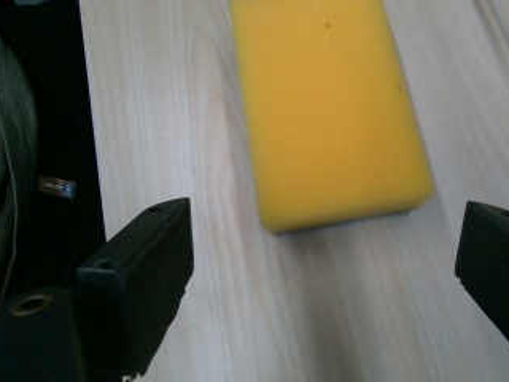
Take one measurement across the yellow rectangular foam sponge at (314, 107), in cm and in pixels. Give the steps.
Actual span ≈ 7.1 cm
Edge pixels: (245, 117), (407, 94)
Span in pixels = √((407 - 245)² + (117 - 94)²) = 164 px
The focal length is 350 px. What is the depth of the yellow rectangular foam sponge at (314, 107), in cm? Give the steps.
Distance from the camera = focal length · actual span / span in pixels = 350 · 7.1 / 164 = 15.2 cm
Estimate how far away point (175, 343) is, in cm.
16.1
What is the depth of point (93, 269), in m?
0.062
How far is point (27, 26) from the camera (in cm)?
31.6
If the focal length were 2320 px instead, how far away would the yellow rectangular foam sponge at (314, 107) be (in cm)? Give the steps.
Distance from the camera = focal length · actual span / span in pixels = 2320 · 7.1 / 164 = 100.4 cm
